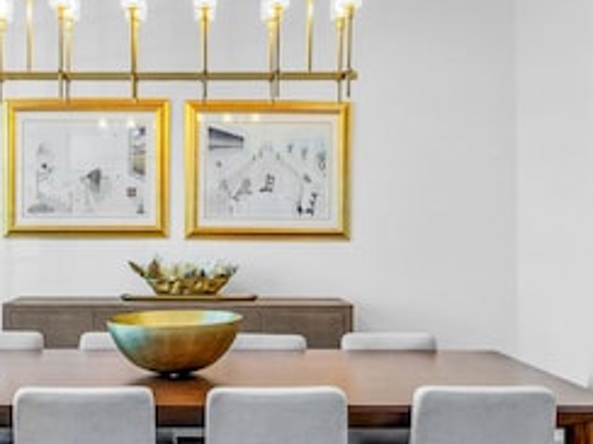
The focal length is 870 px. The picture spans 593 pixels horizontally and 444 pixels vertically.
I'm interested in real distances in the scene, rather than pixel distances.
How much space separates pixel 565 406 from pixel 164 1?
3556 millimetres

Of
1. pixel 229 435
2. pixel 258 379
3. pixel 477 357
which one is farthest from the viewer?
pixel 477 357

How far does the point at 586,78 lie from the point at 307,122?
62.8 inches

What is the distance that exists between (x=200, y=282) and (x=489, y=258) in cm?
177

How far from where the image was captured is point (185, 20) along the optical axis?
5.22 metres

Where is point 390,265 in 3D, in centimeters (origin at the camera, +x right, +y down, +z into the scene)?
(55, 26, 531)

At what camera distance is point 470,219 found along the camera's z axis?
535 cm

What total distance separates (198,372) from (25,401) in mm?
744

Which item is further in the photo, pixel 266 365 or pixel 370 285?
pixel 370 285

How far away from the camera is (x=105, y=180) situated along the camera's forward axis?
5.16 m

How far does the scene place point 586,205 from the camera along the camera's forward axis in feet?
16.4

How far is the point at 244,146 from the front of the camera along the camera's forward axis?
5.26 meters

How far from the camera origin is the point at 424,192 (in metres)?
5.33

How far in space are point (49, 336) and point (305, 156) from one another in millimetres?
1830

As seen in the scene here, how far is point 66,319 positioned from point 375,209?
1.93m

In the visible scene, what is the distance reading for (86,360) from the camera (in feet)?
10.8

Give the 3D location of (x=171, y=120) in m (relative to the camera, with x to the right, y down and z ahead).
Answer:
(-0.76, -0.62, 5.21)

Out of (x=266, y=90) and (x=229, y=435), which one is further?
(x=266, y=90)

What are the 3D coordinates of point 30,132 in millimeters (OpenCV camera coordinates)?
(-1606, -542, 5132)

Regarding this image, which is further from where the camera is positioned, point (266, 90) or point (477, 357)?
point (266, 90)

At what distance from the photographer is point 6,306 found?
15.5ft

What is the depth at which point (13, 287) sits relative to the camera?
5.10 meters

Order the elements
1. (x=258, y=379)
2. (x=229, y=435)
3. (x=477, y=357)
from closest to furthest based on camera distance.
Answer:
(x=229, y=435), (x=258, y=379), (x=477, y=357)
